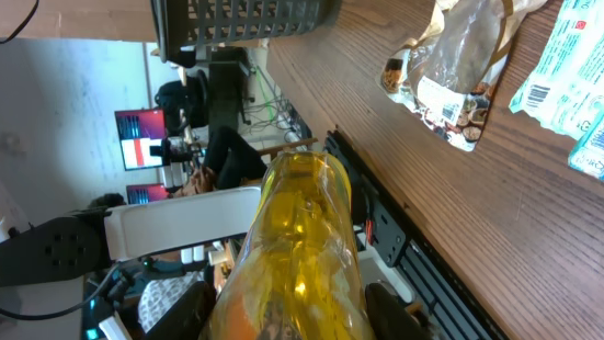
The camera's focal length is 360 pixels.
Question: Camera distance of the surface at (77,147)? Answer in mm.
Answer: The surface at (77,147) sits about 3797 mm away.

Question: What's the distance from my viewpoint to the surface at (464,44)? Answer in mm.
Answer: 308 mm or so.

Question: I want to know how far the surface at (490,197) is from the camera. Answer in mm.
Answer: Roughly 356 mm.

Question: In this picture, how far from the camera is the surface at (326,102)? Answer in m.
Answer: About 0.660 m.

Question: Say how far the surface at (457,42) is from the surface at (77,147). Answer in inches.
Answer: 170.7 in or so.

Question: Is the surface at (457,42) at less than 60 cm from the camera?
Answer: Yep

